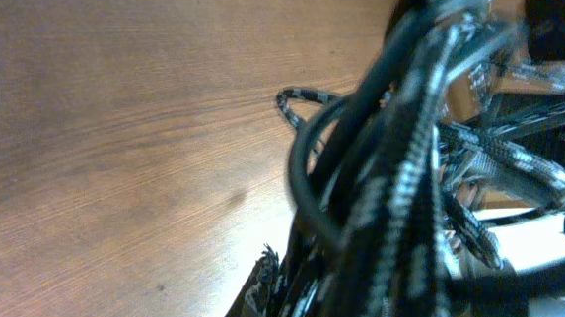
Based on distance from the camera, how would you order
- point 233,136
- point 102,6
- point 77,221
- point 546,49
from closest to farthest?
point 546,49, point 77,221, point 102,6, point 233,136

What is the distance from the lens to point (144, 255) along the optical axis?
26.0 cm

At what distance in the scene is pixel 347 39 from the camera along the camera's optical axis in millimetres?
530

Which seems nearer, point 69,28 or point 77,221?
point 77,221

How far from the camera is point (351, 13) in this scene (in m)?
0.557

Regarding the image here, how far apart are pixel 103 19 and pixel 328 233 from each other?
0.959 feet

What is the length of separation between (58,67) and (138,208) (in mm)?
122

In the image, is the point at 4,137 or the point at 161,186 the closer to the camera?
the point at 4,137

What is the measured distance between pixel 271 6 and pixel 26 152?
32.1 cm

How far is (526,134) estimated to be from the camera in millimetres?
176

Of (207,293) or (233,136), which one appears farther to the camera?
(233,136)

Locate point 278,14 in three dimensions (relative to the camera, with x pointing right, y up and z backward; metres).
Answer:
(-0.005, 0.192, -0.427)

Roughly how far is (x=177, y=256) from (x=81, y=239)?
7.5 cm

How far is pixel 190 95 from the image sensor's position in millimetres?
317

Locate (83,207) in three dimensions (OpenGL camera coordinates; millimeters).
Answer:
(-146, -36, -239)

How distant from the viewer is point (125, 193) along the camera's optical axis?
0.853 ft

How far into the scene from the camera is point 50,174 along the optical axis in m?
0.230

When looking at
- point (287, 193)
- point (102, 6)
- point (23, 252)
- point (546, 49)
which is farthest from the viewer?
point (287, 193)

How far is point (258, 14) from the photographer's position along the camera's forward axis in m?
0.401

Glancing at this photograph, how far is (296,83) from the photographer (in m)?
0.422

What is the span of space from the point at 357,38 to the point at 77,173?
1.558 feet

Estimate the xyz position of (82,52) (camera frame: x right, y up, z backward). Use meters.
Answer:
(-0.159, 0.084, -0.260)

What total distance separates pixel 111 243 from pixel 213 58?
0.671 feet
